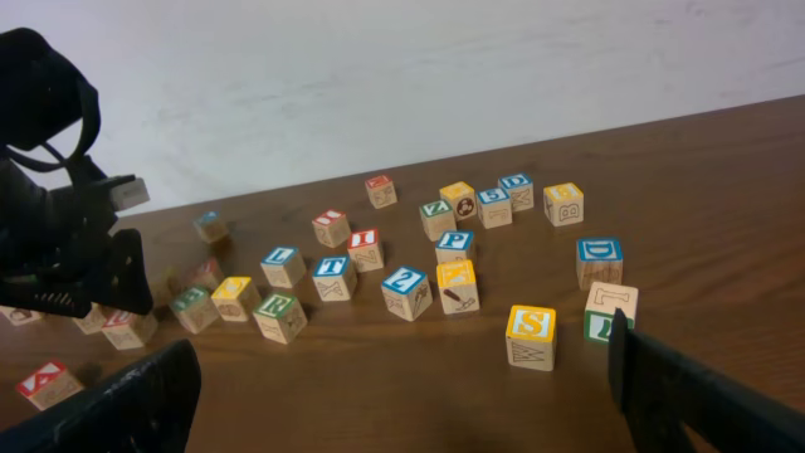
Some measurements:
Where would you grab the cube located at (610,297), its right or left side, to pull it out toward the nearest side edge of the image? right
Would the centre of the photo get closer to the block located at (532,320) if the block located at (532,320) were nudged slightly leftward? yes
